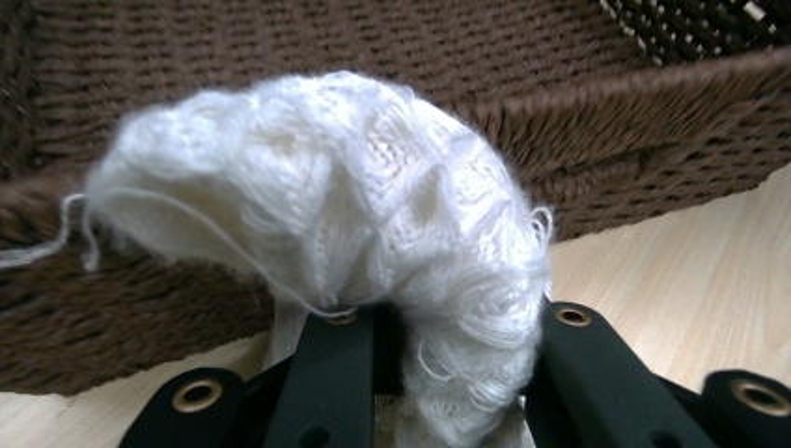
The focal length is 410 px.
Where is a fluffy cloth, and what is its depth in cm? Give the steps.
Position in the image: (308, 182)
Edge pixels: (187, 101), (532, 360)
Apparent span = sqrt((532 - 187)^2 + (360 - 101)^2) = 431 px
True span ≈ 6.9 cm
Depth = focal length * true span / apparent span = 410 * 6.9 / 431 = 6.6 cm
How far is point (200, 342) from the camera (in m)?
0.152
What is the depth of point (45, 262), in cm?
9.0
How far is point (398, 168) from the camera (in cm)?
6.2
